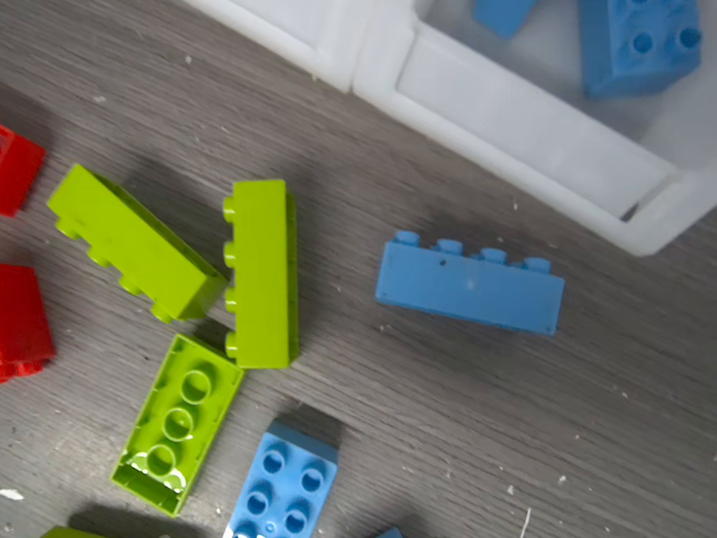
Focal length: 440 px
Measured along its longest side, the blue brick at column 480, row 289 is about 6.3 cm.
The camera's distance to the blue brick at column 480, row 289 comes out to 15.5 cm.
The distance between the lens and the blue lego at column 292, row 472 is 17.2 cm.
